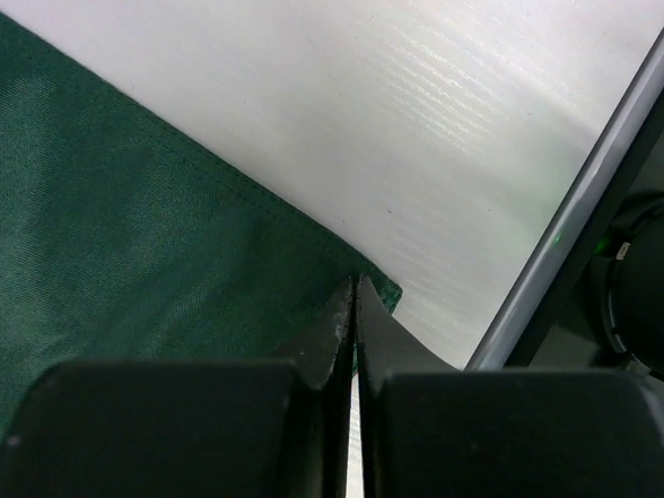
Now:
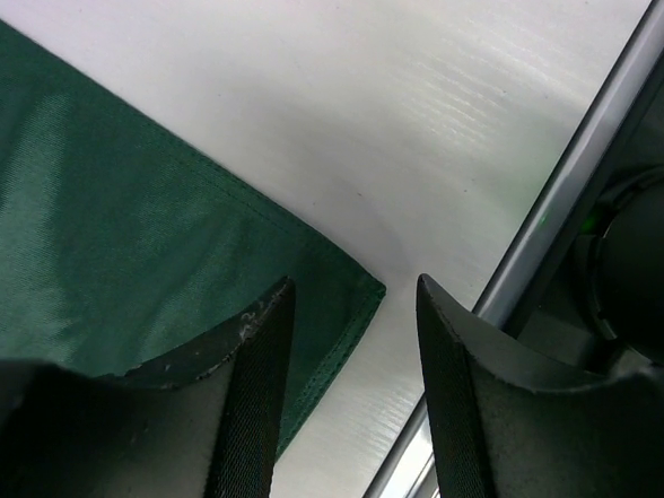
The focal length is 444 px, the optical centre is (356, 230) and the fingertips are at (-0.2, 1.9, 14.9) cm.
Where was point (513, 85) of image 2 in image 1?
[536, 107]
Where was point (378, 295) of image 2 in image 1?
[394, 298]
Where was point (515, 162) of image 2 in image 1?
[534, 182]
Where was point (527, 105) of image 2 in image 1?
[548, 128]
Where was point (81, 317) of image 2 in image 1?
[70, 332]
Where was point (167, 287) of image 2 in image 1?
[171, 295]
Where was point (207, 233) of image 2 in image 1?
[215, 236]
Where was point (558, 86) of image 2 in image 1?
[576, 111]
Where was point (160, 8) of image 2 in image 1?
out of view
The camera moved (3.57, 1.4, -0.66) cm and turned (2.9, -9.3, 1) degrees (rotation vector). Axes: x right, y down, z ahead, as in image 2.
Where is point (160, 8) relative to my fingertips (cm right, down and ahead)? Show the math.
Same point in image 1: out of view, so can't triangulate
Depth by eye: about 14.5 cm
Right of the camera: about -6.5 cm
Down from the camera: about -7.4 cm
Offset = (right, down, depth) - fingertips = (-6.5, -7.4, 14.5) - (-0.2, 1.9, 14.9) = (-6.3, -9.3, -0.4) cm
Is that point where the fingertips would close? no
